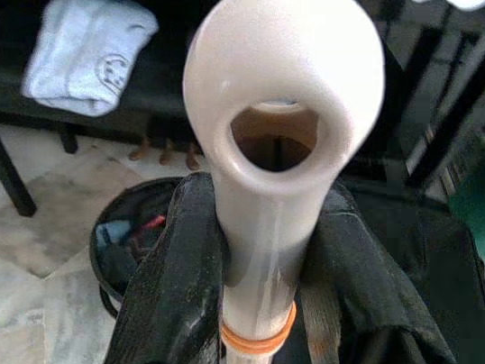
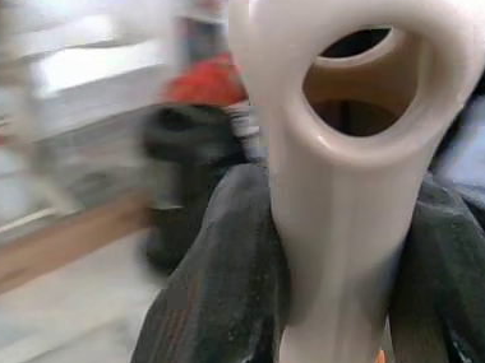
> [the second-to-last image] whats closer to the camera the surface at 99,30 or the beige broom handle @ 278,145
beige broom handle @ 278,145
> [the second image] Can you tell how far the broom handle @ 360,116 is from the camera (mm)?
72
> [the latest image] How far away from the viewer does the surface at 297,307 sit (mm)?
86
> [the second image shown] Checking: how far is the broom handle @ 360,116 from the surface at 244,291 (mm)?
29
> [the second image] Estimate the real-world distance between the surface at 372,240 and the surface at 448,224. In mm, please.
11
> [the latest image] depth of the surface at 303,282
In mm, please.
80
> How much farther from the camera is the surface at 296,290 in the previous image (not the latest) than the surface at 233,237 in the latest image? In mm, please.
21
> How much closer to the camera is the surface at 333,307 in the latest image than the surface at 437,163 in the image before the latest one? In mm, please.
785
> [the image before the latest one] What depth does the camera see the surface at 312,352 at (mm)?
77
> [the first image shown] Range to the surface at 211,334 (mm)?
61
